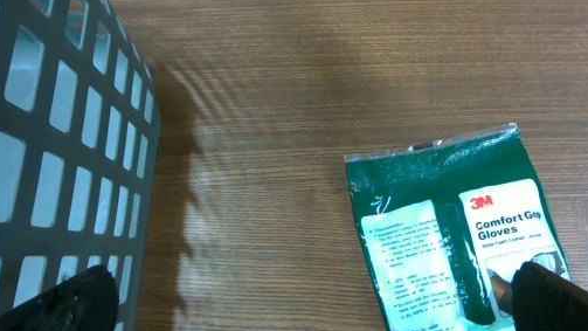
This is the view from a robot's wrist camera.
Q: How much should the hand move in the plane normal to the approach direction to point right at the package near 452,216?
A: 3.7 inches to the right, 3.2 inches down
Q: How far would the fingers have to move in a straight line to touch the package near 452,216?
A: roughly 7.5 inches
